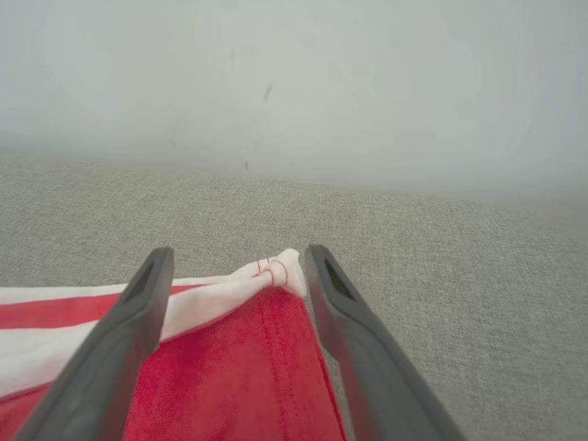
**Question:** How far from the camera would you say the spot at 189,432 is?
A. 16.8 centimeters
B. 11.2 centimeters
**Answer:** B. 11.2 centimeters

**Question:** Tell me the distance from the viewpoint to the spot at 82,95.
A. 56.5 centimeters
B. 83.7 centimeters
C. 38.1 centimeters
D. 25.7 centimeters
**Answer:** C. 38.1 centimeters

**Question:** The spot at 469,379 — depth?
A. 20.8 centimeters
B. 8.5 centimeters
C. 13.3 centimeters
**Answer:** C. 13.3 centimeters

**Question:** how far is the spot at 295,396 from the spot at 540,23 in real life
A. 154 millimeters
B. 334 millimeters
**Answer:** B. 334 millimeters

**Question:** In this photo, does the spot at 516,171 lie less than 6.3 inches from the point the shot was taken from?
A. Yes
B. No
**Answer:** B. No

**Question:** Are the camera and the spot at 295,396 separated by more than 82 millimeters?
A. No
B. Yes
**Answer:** B. Yes

